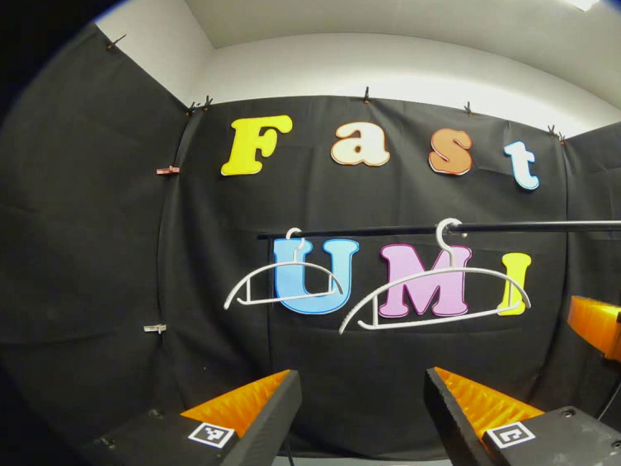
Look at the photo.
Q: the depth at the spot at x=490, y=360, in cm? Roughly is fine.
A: Roughly 72 cm from the viewpoint.
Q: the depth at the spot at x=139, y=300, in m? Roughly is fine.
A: Roughly 0.87 m from the viewpoint.
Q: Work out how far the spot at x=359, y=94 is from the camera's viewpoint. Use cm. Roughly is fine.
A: The camera is 102 cm from the spot at x=359, y=94.
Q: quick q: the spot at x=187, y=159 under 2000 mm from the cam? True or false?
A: True
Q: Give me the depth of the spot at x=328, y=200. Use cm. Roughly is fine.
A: About 94 cm from the camera.
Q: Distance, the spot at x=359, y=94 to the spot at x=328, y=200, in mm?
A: Close to 596 mm.
